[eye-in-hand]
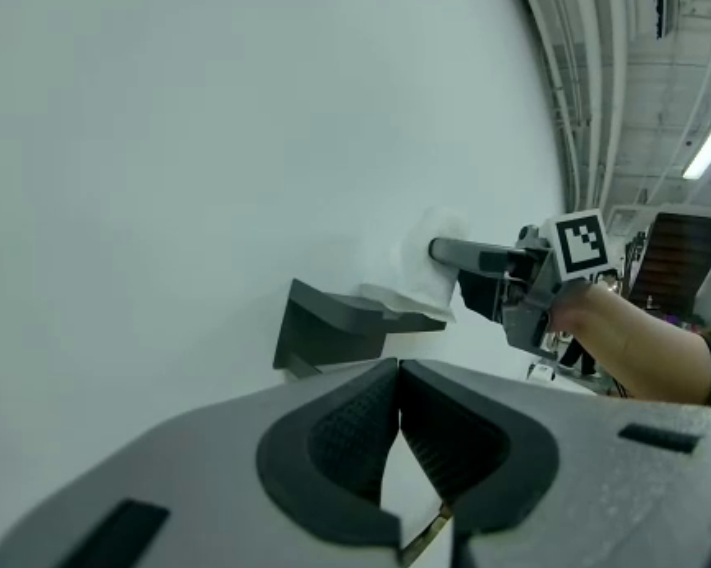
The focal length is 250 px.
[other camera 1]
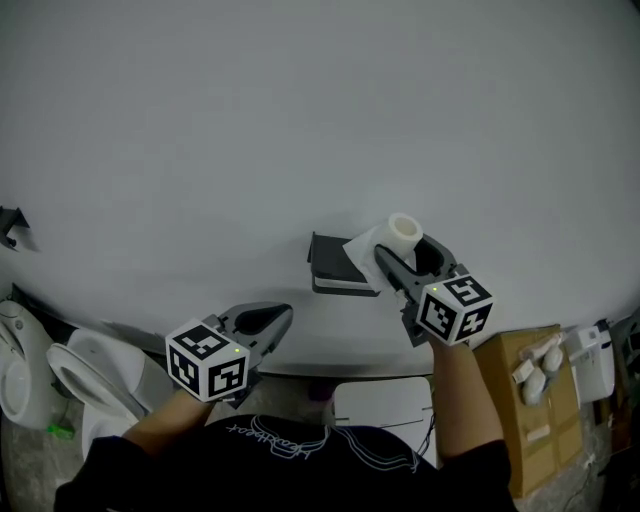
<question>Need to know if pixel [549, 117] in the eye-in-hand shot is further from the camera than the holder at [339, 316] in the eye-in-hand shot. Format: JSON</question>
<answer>{"estimate": true}</answer>
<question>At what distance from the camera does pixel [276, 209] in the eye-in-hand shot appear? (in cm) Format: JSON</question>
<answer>{"estimate_cm": 22.1}</answer>
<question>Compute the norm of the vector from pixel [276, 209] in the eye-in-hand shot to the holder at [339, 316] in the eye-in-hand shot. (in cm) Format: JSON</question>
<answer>{"estimate_cm": 11.5}</answer>
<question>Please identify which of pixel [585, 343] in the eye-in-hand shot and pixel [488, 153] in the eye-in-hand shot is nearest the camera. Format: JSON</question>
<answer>{"estimate": "pixel [585, 343] in the eye-in-hand shot"}</answer>
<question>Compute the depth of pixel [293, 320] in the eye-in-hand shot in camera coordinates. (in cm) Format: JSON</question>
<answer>{"estimate_cm": 26.0}</answer>
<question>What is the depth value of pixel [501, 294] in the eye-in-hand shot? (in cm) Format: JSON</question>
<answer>{"estimate_cm": 26.9}</answer>
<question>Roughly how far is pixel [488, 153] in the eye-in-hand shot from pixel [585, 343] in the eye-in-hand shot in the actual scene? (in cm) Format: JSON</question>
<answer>{"estimate_cm": 50.9}</answer>
